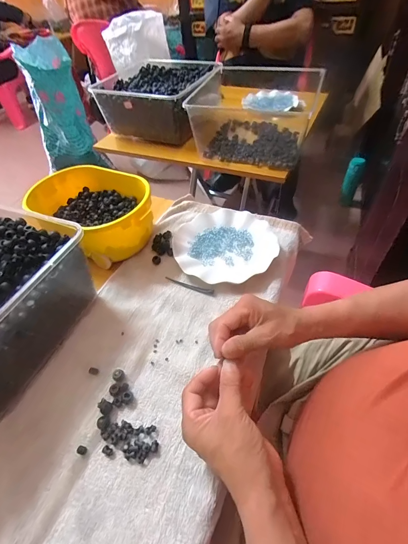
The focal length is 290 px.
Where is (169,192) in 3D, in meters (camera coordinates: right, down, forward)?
(-0.200, -0.458, 1.661)

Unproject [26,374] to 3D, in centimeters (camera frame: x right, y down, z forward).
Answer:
(-23.8, 13.7, 38.7)

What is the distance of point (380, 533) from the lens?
207 millimetres

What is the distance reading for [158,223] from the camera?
604 millimetres

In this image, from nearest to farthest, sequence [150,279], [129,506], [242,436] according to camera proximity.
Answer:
[242,436] → [129,506] → [150,279]

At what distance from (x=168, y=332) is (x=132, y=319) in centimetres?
6.4

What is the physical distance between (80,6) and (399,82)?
1.629 metres

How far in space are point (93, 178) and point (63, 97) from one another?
1.002m

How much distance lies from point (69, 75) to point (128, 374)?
56.55 inches

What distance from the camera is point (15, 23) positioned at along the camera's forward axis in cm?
202.3

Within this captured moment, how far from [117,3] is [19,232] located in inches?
68.45

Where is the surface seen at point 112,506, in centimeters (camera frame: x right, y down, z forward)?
(-9.7, 24.9, 30.6)

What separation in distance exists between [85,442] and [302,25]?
1.435 metres

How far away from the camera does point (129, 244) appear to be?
50.3 centimetres

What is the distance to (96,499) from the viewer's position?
0.311 meters

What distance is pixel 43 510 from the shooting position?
30.8 centimetres

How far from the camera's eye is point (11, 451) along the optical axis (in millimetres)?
353

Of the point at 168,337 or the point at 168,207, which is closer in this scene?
the point at 168,337

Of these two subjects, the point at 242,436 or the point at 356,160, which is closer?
the point at 242,436

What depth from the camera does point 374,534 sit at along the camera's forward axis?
210mm

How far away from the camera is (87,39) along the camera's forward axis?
5.405 ft

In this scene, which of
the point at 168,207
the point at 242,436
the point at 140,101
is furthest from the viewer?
the point at 140,101

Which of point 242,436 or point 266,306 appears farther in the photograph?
point 266,306
